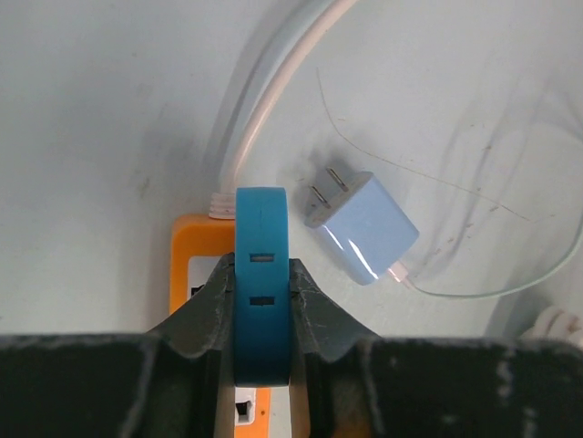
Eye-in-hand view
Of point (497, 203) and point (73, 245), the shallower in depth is point (73, 245).
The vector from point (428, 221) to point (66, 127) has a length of 0.199 m.
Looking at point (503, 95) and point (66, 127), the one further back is point (503, 95).
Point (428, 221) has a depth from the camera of 0.235 m.
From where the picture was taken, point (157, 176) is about 0.189 m away.
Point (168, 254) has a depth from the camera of 0.195 m.
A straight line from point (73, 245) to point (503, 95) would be 0.252 m long.
